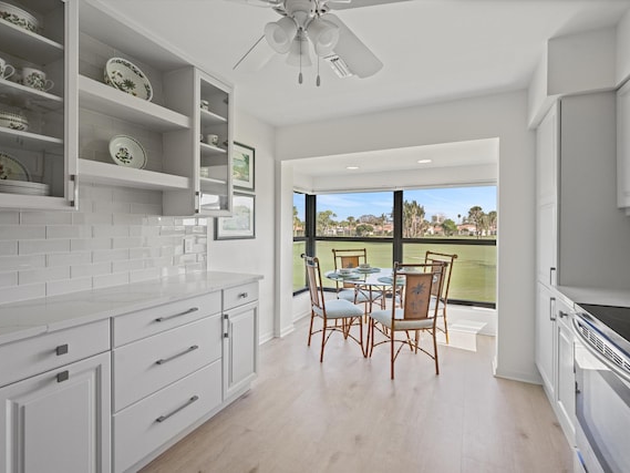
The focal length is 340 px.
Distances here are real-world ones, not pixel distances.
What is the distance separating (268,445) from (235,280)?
3.44 ft

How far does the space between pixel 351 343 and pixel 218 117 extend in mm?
2623

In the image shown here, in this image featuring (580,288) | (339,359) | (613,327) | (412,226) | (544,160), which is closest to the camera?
(613,327)

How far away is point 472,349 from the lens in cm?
350

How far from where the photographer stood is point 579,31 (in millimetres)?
1986

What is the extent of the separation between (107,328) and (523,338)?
297 cm

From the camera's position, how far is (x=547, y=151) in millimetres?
2362

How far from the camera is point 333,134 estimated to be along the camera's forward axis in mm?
3577

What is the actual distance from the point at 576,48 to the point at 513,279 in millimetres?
1718

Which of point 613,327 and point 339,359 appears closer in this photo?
point 613,327

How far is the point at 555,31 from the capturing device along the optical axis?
198cm

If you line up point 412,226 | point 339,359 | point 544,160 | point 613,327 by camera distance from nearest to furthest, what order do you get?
point 613,327, point 544,160, point 339,359, point 412,226

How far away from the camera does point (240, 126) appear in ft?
11.1

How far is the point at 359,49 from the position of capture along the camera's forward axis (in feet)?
5.01

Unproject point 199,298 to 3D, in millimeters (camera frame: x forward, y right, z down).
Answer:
(2104, -707, 383)

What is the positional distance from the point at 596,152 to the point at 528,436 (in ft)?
5.97

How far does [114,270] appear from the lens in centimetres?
219

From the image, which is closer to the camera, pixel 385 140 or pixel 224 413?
pixel 224 413

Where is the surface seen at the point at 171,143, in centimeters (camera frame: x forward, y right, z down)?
(245, -103, -67)

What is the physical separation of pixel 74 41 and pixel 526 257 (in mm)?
3299

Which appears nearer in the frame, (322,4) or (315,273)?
(322,4)

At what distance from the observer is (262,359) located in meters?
3.28

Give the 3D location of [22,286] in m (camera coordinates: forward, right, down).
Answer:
(1.76, -1.47, 0.25)
